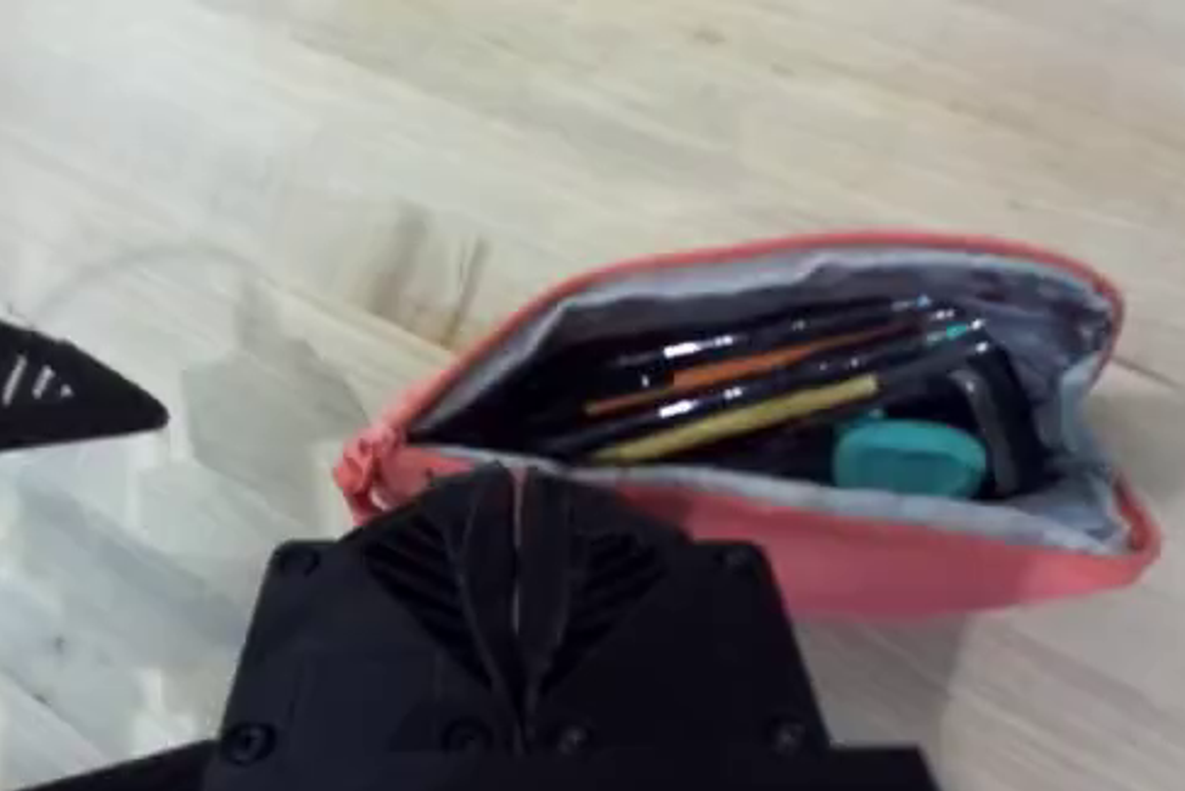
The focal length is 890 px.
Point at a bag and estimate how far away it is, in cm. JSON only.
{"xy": [879, 556], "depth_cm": 22.7}
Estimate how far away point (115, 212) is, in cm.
40.8
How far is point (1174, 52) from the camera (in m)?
0.278
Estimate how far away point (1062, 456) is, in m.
0.251
